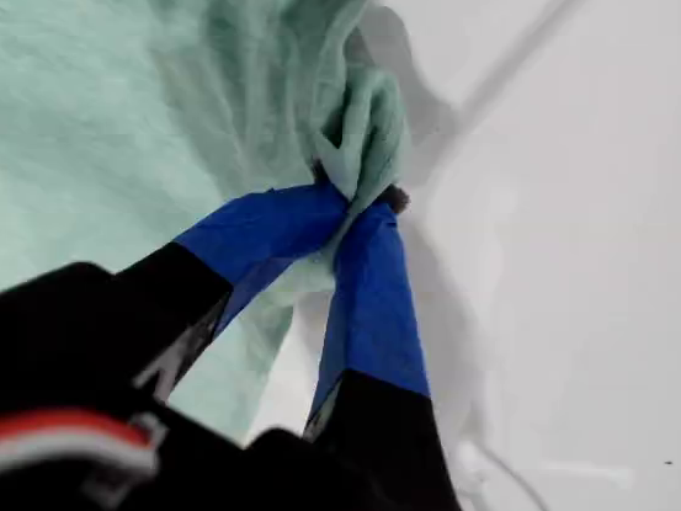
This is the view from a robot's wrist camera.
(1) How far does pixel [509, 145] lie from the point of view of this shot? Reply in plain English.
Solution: 188mm or so.
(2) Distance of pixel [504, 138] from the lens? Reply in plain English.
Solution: I'd estimate 188mm.
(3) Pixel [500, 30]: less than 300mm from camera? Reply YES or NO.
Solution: YES
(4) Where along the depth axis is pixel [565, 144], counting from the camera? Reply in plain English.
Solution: Roughly 183mm.
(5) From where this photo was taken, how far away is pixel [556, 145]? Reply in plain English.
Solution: I'd say 184mm.
